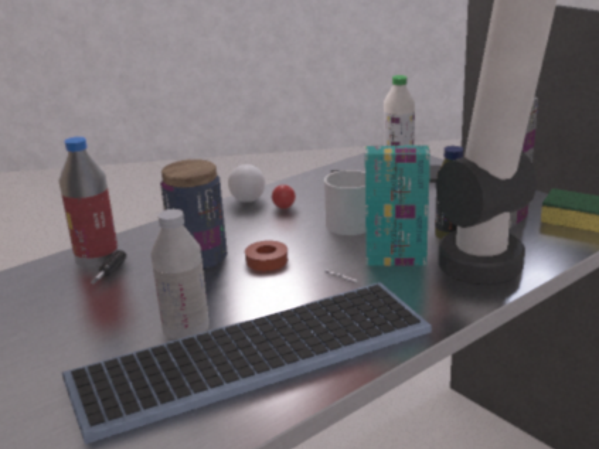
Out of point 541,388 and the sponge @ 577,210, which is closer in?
the sponge @ 577,210
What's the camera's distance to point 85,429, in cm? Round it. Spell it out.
eighty-three centimetres
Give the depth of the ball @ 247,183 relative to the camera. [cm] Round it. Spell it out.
one hundred thirty-six centimetres
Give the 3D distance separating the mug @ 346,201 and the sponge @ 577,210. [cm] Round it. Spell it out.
thirty-eight centimetres
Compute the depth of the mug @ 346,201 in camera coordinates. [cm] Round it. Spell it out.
one hundred twenty-three centimetres
